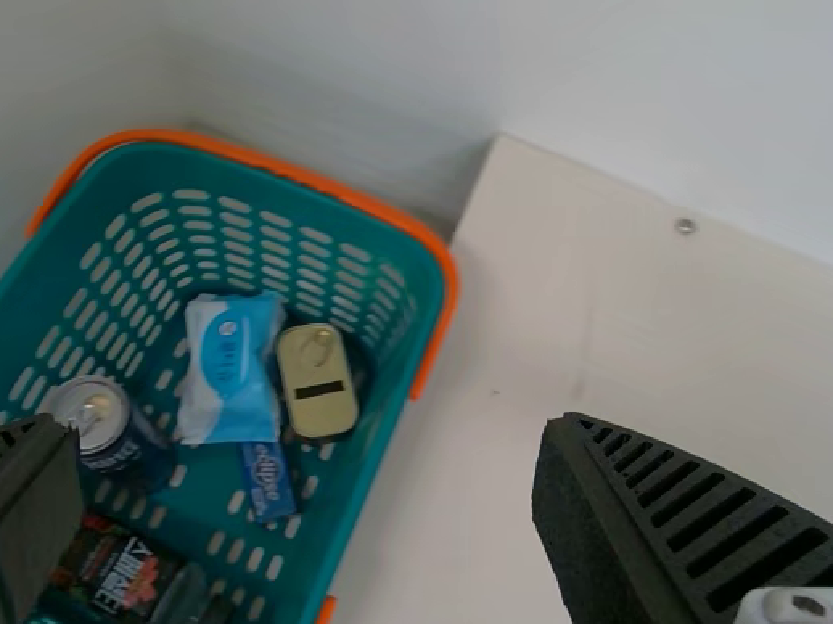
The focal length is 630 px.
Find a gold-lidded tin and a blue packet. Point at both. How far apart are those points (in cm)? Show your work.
Gold-lidded tin: pixel (319, 380), depth ≈ 54.0 cm
Blue packet: pixel (227, 367), depth ≈ 52.7 cm
Gap in the image plane ≈ 7.7 cm
Depth gap = 54.0 - 52.7 = 1.3 cm
Straight-line distance = sqrt(gap in the image plane^2 + depth gap^2) = sqrt(7.7^2 + 1.3^2) = 7.8 cm
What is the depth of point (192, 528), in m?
0.54
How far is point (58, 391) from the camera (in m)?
0.42
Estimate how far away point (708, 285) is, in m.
0.49
